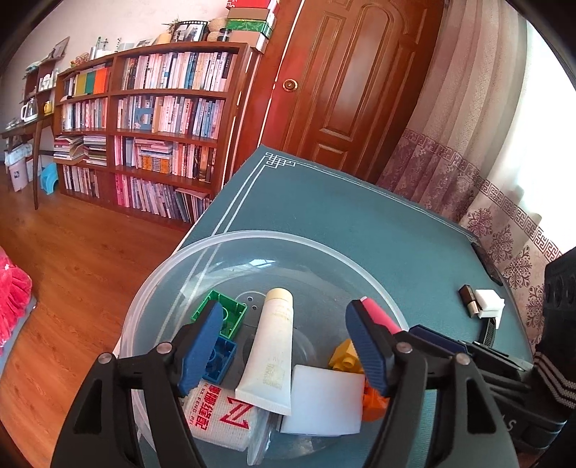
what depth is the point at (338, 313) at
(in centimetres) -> 20 centimetres
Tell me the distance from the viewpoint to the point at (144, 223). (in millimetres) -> 1222 millimetres
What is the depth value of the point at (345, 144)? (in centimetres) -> 107 centimetres
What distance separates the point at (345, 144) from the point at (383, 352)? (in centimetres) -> 119 centimetres
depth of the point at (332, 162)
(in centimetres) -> 114 centimetres
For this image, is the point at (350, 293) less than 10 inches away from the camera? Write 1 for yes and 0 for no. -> 1
